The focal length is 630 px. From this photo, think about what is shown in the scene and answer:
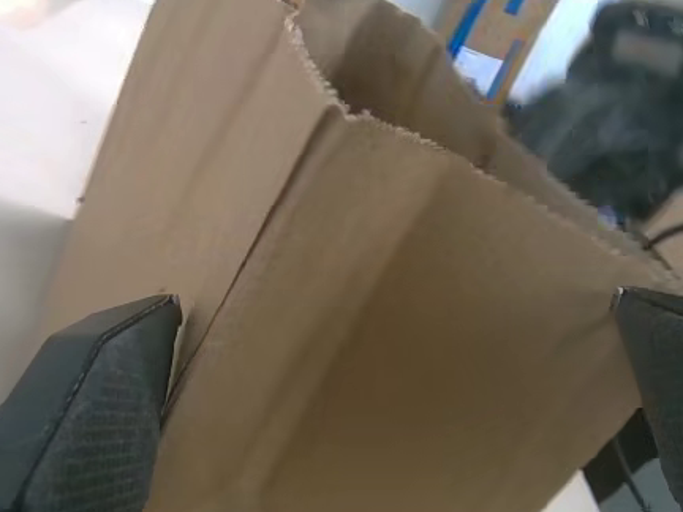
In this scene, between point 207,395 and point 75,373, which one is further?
point 207,395

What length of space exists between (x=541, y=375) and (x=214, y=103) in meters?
0.078

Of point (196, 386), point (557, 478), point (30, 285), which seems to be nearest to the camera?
point (196, 386)

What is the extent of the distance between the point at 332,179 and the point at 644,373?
0.055m

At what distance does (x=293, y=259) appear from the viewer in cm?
8.4

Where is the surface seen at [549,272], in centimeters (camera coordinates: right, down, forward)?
(3.4, 0.3, 10.1)

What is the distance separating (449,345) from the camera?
105mm

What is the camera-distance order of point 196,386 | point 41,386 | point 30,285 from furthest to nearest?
point 30,285 > point 196,386 > point 41,386

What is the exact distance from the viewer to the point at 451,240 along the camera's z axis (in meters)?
0.096

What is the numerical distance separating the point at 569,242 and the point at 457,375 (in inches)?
1.17

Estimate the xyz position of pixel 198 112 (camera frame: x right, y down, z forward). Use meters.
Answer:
(-0.029, -0.028, 0.125)

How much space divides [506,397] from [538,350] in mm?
11

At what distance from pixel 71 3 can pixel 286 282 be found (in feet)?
1.848

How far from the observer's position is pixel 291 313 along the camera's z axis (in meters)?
0.090

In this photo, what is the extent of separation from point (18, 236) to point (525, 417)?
22.5 centimetres

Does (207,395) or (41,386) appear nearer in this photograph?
(41,386)

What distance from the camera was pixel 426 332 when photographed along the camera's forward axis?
0.104 m

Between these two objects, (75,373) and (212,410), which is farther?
(212,410)

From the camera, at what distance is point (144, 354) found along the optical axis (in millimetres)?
82

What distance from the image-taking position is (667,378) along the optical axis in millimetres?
85

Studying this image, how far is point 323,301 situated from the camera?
9.4cm

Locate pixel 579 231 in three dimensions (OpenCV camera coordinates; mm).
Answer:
(38, -4, 100)

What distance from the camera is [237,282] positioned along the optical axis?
0.085 m
